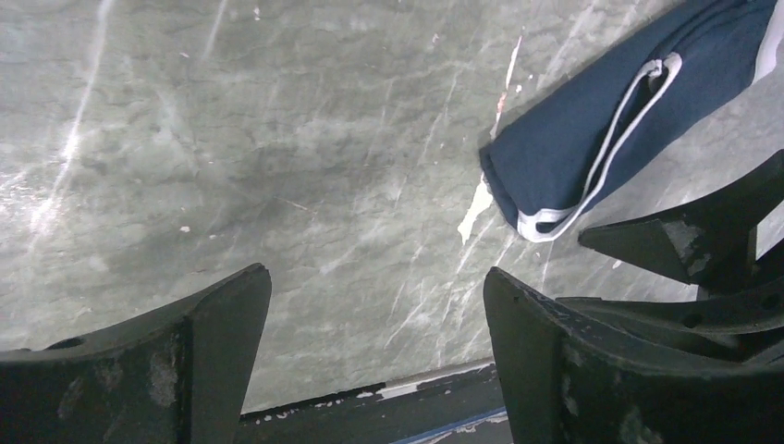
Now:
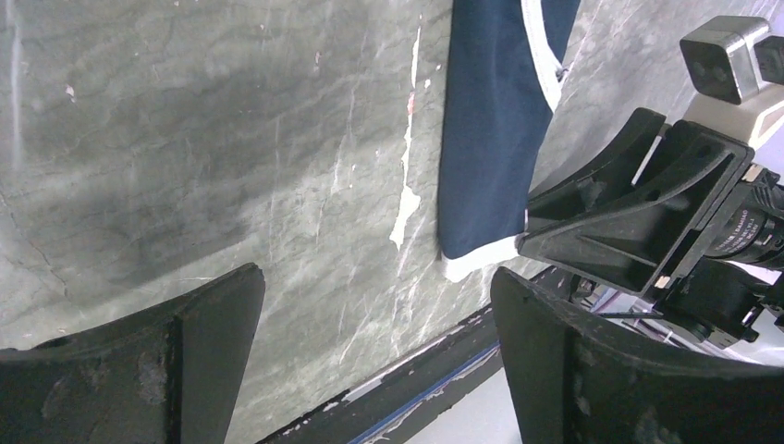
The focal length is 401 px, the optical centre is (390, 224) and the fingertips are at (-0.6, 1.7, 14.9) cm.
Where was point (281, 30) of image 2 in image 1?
[413, 8]
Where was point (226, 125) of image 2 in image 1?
[352, 72]
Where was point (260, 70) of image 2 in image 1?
[389, 35]
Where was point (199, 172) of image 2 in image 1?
[321, 105]
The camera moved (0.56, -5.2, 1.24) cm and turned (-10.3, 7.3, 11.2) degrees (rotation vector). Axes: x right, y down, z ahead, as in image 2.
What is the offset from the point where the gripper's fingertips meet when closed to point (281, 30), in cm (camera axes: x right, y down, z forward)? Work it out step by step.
Match in image 1: (413, 8)
Lens distortion: small
With the camera's turn undone = (413, 8) rotated by (10.3, -7.3, -11.2) degrees = (306, -93)
Parallax in y = -93 - 30 = -123 px
Pixels from centre = -93 - 224 = -317 px
Depth = (focal length * move down - pixels from centre * move ahead) / parallax = (401 * (-5.2) - (-317) * 1.24) / (-123) = (-2085.2 - (-393.08)) / (-123) = -1692.12 / (-123) = 13.8 cm
Right of the camera = (x - centre x) * depth / focal length = (281 - 390) * 13.8 / 401 = -3.8 cm
Down from the camera = (y - centre y) * depth / focal length = (30 - 224) * 13.8 / 401 = -6.7 cm
Offset = (right, down, depth) - fingertips = (-3.8, -6.7, 13.8) - (-0.6, 1.7, 14.9) = (-3.2, -8.4, -1.1) cm
Between the fingers? no
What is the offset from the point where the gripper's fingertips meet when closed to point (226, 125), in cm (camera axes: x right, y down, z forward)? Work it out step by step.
Match in image 1: (352, 72)
Lens distortion: small
With the camera's turn undone = (352, 72) rotated by (10.3, -7.3, -11.2) degrees = (254, -5)
Parallax in y = -5 - 125 = -130 px
Pixels from centre = -5 - 224 = -229 px
Depth = (focal length * move down - pixels from centre * move ahead) / parallax = (401 * (-5.2) - (-229) * 1.24) / (-130) = (-2085.2 - (-283.96)) / (-130) = -1801.24 / (-130) = 13.9 cm
Right of the camera = (x - centre x) * depth / focal length = (226 - 390) * 13.9 / 401 = -5.7 cm
Down from the camera = (y - centre y) * depth / focal length = (125 - 224) * 13.9 / 401 = -3.4 cm
Offset = (right, down, depth) - fingertips = (-5.7, -3.4, 13.9) - (-0.6, 1.7, 14.9) = (-5.1, -5.1, -1.0) cm
Between the fingers? no
